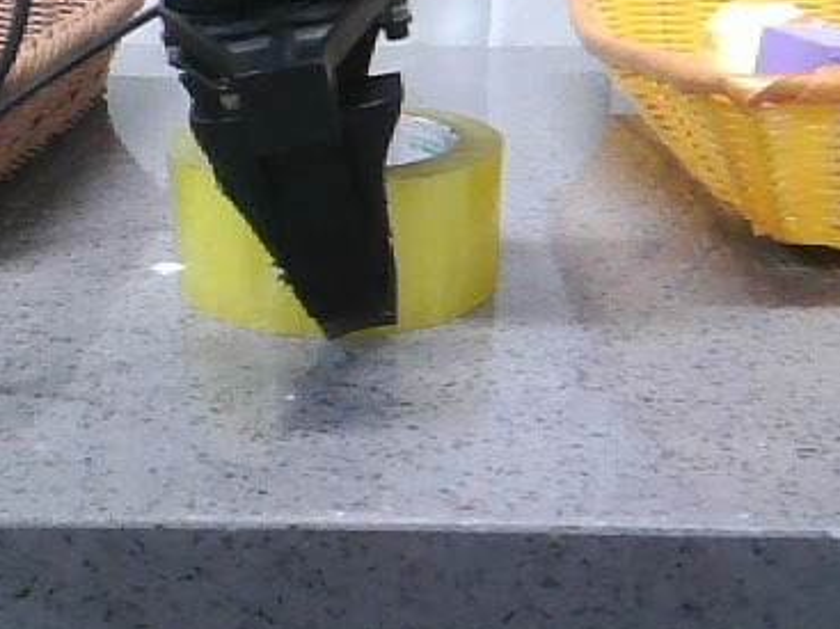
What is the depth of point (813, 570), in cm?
25.1
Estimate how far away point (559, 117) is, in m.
0.849
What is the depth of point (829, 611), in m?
0.255
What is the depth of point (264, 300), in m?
0.340
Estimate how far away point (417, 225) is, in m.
0.332
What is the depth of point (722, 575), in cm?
25.2
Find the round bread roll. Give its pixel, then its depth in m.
(731, 30), 0.585 m
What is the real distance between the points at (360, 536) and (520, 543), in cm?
3.6
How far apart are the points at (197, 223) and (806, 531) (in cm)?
19.3
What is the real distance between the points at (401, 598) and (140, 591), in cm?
6.0
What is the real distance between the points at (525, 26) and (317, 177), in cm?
57.4
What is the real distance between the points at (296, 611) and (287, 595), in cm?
0.5
